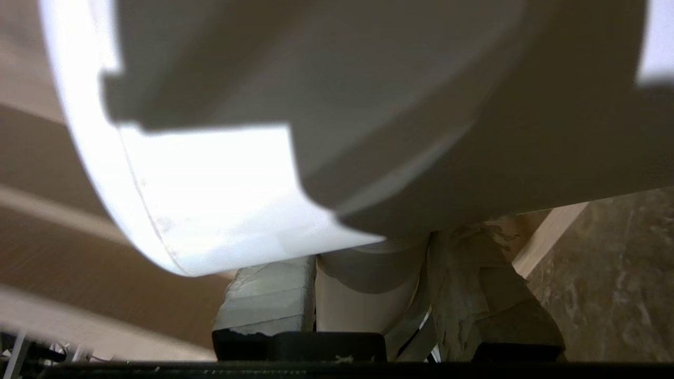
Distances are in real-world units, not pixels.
Determine the distance from the spot at x=627, y=229 to the spot at x=605, y=255. Reply in plain English. Going straight from the spot at x=627, y=229 to the spot at x=605, y=255 covers 3.0 centimetres.
Determine the distance from the spot at x=604, y=279 to the spot at x=607, y=321. Reply in plain English. Going straight from the spot at x=604, y=279 to the spot at x=607, y=321 covers 3.7 centimetres.
Determine the distance from the spot at x=577, y=250 to the spot at x=568, y=248. Reply in plain English. Going straight from the spot at x=577, y=250 to the spot at x=568, y=248 covers 1.2 centimetres.
Of the spot at x=607, y=321 and the spot at x=577, y=250, which lies nearer to the camera? Reply in plain English. Depth-wise, of the spot at x=607, y=321 and the spot at x=577, y=250, the nearer is the spot at x=607, y=321.
Check which of the spot at x=627, y=229 and the spot at x=568, y=248 is farther from the camera. Reply in plain English. Between the spot at x=627, y=229 and the spot at x=568, y=248, the object deeper in the scene is the spot at x=568, y=248.
